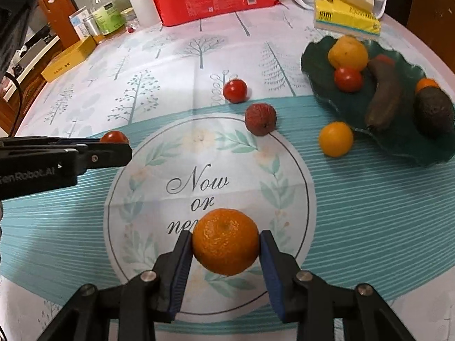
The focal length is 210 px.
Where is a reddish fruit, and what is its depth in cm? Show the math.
Position in the image: (259, 115)
Edge pixels: (260, 103), (260, 136)
Size in the image = 136 − 103 = 33 px
Physical size ≈ 3.1 cm
Depth = focal length × physical size ÷ size in the image = 210 × 3.1 ÷ 33 = 19.7 cm
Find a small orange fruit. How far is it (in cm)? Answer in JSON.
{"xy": [225, 236], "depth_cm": 10.2}
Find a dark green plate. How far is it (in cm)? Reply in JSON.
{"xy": [401, 140], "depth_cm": 16.5}
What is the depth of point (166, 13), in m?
0.347
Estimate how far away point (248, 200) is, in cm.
17.4
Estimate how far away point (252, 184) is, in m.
0.180
